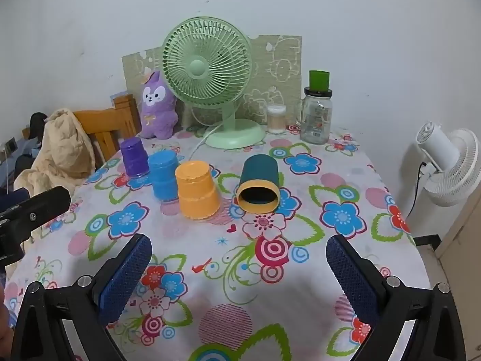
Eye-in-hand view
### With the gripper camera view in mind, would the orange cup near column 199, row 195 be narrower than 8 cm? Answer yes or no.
Yes

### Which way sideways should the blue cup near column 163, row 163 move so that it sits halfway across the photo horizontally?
Right

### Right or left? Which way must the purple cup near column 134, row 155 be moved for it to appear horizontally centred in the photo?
Right

